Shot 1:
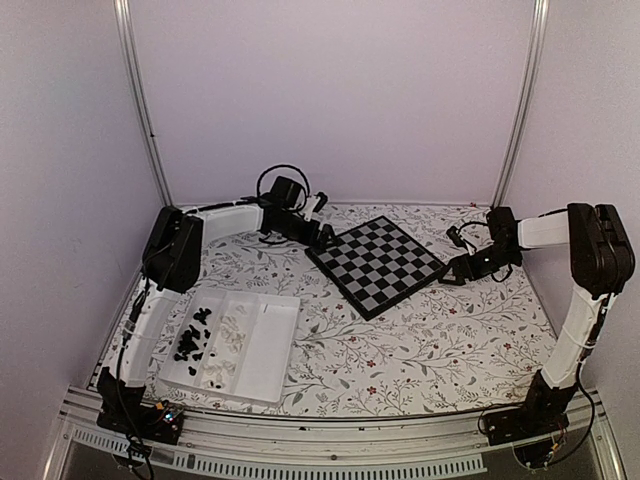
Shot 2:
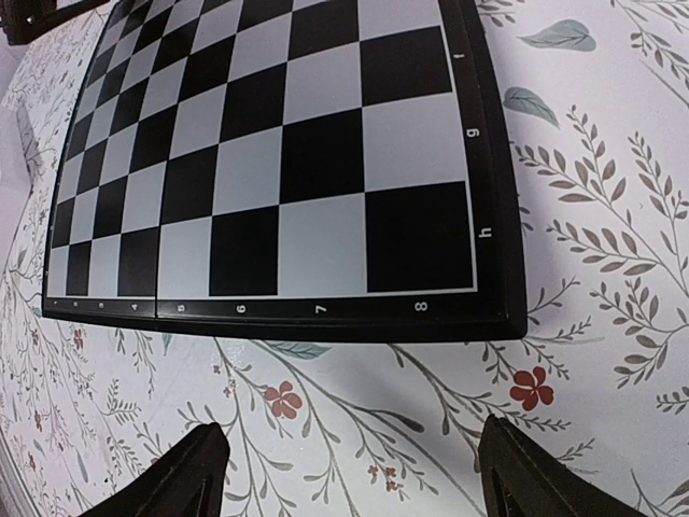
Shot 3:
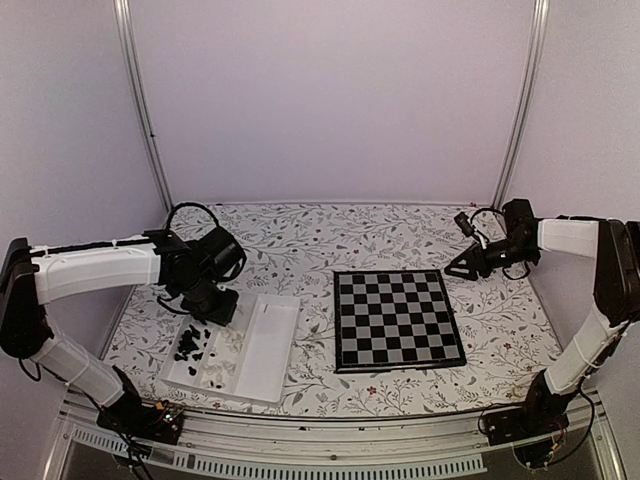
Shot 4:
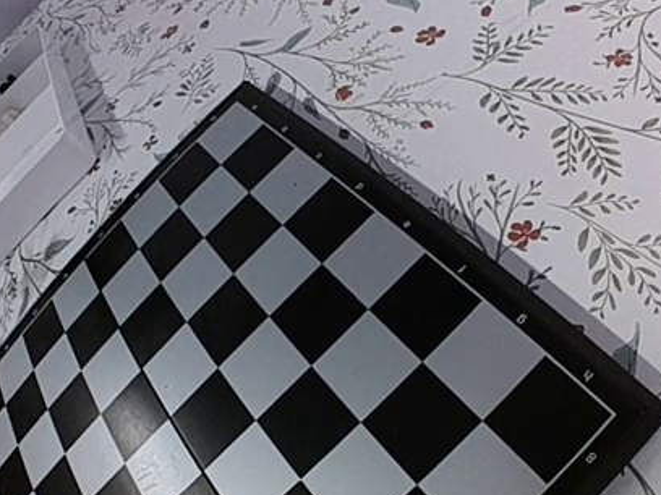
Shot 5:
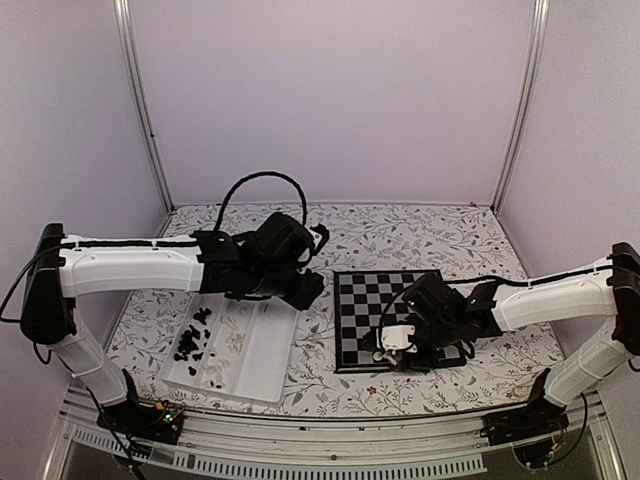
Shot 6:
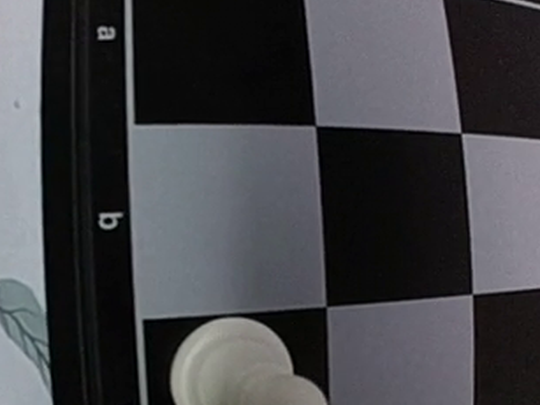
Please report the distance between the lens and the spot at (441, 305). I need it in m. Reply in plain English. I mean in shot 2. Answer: The spot at (441, 305) sits 0.101 m from the camera.
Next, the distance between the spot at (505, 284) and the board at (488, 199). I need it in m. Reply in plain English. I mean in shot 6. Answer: The spot at (505, 284) and the board at (488, 199) are 0.017 m apart.
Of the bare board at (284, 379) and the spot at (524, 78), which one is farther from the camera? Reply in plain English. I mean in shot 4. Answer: Out of the spot at (524, 78) and the bare board at (284, 379), the one further from the camera is the spot at (524, 78).
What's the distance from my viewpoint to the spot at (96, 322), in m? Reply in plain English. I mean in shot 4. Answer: The range from the camera to the spot at (96, 322) is 0.275 m.
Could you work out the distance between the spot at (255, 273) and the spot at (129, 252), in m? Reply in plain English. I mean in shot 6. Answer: distance from the spot at (255, 273) to the spot at (129, 252) is roughly 0.021 m
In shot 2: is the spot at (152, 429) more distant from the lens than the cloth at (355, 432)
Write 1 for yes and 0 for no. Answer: 1
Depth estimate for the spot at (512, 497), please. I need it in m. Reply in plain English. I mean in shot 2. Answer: The scene depth at the spot at (512, 497) is 0.076 m.
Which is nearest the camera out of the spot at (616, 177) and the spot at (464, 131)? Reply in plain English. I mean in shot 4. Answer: When the spot at (616, 177) and the spot at (464, 131) are compared by distance to the camera, the closer is the spot at (616, 177).
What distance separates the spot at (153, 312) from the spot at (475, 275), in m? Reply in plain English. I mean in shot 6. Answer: Measured point to point, the spot at (153, 312) and the spot at (475, 275) are 0.062 m apart.
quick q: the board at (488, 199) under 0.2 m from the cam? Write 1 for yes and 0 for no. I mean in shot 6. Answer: 1
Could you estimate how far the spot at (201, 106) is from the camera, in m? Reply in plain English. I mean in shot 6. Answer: Along the camera's viewing axis, the spot at (201, 106) is 0.099 m out.
